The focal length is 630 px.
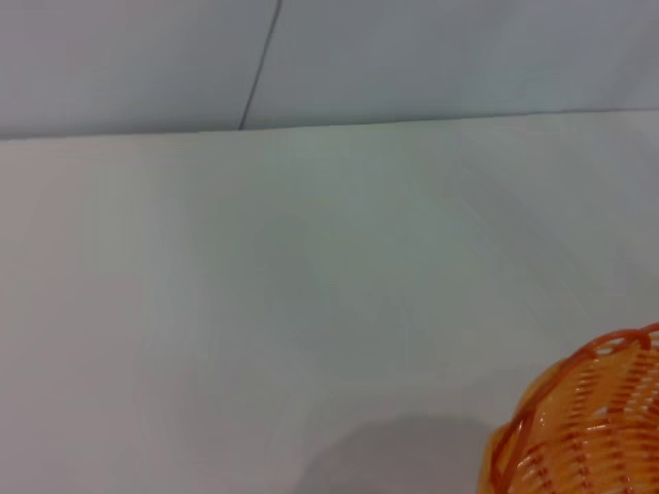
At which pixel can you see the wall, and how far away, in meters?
(412,53), 0.481 meters

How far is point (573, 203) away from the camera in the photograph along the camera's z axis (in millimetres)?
564

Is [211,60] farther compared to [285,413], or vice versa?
[211,60]

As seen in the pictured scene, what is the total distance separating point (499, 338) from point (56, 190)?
28.5 centimetres

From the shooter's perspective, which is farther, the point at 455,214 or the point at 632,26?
the point at 632,26

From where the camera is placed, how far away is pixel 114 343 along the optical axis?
0.304 m

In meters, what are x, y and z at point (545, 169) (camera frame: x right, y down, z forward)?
(0.207, -0.075, 0.586)

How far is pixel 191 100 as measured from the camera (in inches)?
16.49

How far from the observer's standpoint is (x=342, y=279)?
0.391 m

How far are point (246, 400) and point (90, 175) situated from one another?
0.552 feet

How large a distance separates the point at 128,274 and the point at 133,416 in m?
0.083

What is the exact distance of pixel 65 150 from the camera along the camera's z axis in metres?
0.380

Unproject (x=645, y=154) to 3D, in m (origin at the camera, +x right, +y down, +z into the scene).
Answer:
(0.353, -0.104, 0.693)

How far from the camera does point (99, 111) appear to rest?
395mm

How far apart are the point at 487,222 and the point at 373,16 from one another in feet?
0.585

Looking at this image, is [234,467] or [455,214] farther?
[455,214]

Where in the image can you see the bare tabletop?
(258, 289)

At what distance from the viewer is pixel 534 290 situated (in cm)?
45.6

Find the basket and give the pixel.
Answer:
[587,433]

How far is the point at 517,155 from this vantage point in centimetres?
58.4
